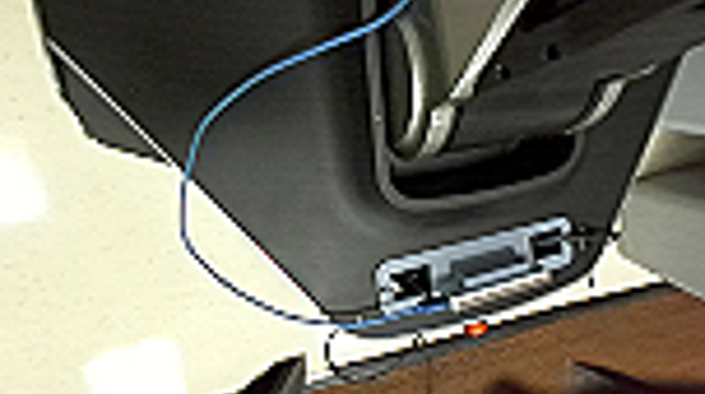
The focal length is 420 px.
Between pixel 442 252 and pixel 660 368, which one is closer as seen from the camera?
pixel 442 252

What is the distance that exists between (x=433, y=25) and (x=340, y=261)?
8.14 inches

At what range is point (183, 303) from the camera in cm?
69.7

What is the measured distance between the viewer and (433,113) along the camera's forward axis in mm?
289

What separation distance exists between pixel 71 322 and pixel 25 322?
58mm

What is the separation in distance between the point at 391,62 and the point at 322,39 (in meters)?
0.067

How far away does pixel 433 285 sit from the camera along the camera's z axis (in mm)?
398

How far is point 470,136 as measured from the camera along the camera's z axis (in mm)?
306

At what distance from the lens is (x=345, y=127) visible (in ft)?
1.157

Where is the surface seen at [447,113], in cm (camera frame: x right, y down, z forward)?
(6.7, -5.8, 29.2)

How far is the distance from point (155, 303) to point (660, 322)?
3.845 ft

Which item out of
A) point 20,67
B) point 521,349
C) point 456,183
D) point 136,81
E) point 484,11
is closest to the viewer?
point 484,11

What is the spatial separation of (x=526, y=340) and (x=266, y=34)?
2.859ft

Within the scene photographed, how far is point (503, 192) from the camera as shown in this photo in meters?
0.383

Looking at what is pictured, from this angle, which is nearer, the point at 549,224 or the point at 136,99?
the point at 136,99

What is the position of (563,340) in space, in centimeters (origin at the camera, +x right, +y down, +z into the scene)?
(48.8, 33.3, 95.7)

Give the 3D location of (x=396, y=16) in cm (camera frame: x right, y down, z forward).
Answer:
(3.1, -12.8, 29.6)

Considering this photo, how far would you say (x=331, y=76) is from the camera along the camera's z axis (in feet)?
1.122

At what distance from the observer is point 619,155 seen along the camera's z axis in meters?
0.449

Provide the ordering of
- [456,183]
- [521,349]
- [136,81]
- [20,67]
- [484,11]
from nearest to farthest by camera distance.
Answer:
1. [484,11]
2. [136,81]
3. [456,183]
4. [20,67]
5. [521,349]

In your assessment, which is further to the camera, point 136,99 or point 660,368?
point 660,368

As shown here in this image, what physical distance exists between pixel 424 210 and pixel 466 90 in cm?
13.4

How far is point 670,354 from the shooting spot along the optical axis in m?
1.087
